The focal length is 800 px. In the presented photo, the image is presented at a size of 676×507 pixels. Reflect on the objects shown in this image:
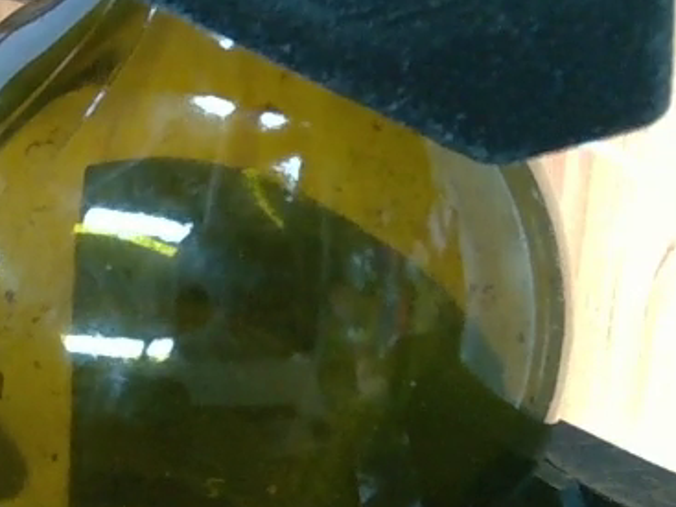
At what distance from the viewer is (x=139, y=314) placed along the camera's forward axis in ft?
0.237

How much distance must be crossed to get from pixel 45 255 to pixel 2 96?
17 millimetres

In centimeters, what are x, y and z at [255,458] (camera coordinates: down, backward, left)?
(2.0, -7.6, 0.8)

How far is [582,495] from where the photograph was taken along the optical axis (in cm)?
8.2

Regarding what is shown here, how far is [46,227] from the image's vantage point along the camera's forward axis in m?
0.072

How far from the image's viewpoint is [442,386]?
8.4 centimetres

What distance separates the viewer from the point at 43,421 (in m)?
0.073

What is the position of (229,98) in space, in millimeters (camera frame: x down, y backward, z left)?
(-14, -71, 10)

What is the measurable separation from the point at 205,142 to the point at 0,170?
0.067ft

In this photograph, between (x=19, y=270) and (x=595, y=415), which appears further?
(x=595, y=415)

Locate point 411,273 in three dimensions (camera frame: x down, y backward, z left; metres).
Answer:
(0.002, -0.079, -0.007)

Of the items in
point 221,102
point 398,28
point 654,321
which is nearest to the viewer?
point 398,28

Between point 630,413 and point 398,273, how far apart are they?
0.840ft

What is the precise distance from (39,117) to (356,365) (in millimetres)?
39

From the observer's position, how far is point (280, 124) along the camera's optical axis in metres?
0.072

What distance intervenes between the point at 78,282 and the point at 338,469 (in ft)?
0.102

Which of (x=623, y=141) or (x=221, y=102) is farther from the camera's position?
(x=623, y=141)

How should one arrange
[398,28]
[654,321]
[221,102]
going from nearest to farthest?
[398,28] → [221,102] → [654,321]

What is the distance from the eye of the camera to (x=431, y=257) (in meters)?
0.080

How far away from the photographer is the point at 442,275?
81 millimetres

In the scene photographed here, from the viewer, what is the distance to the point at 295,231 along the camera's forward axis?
74 millimetres
